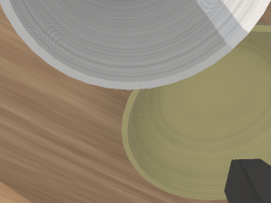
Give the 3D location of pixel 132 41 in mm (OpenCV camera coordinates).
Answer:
(-1, -23, 148)

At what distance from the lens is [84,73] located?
0.418ft

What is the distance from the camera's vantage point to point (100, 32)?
14.8 centimetres

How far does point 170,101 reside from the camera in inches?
8.92

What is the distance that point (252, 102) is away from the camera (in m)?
0.23

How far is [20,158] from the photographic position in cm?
24.8

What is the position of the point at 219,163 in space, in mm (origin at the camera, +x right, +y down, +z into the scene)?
(51, 38, 242)

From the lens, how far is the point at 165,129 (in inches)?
9.18

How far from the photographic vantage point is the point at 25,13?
119 mm

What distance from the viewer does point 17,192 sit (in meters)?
0.27

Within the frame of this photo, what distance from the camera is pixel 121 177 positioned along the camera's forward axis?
0.867ft

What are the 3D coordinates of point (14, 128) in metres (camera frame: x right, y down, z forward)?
(-0.075, 0.017, 0.233)
